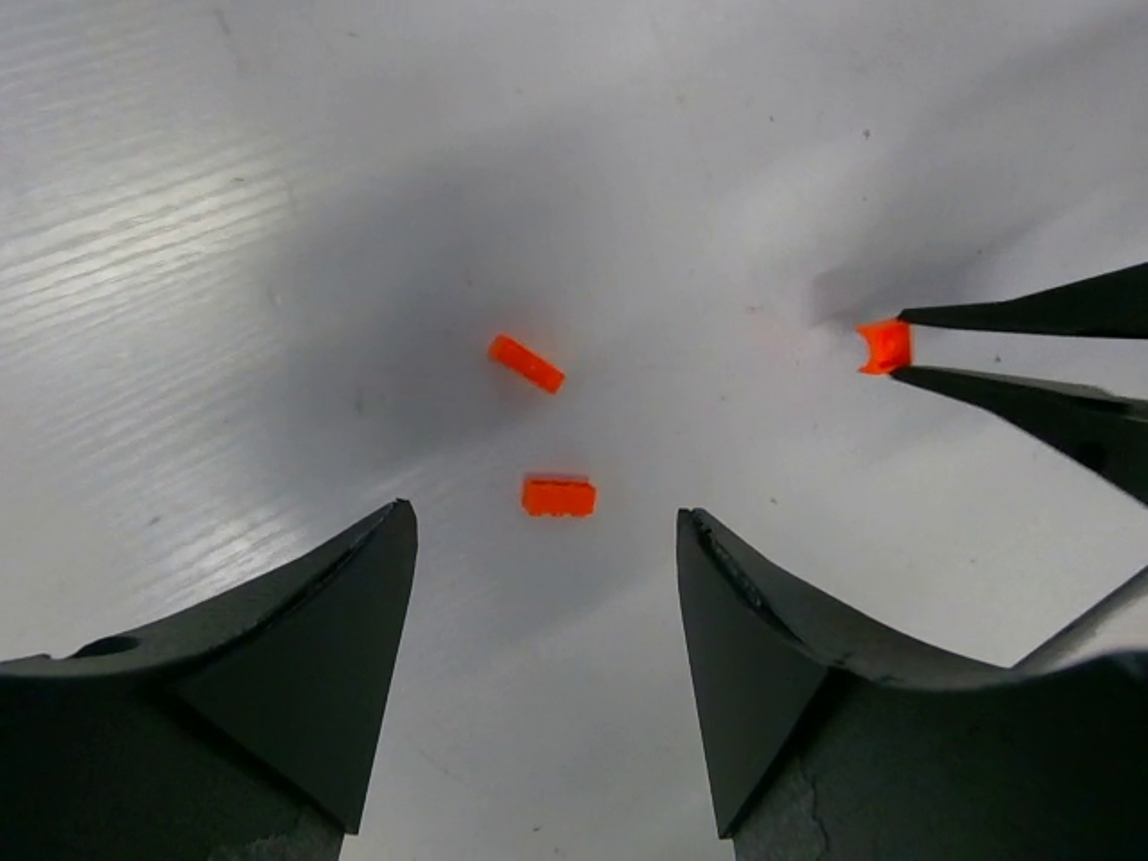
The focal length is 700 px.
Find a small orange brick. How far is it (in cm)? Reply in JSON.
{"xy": [547, 494], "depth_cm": 23.9}
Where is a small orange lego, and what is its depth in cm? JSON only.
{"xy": [887, 336], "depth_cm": 23.5}
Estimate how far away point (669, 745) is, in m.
0.291
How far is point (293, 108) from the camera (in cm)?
19.1
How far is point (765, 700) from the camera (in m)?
0.085
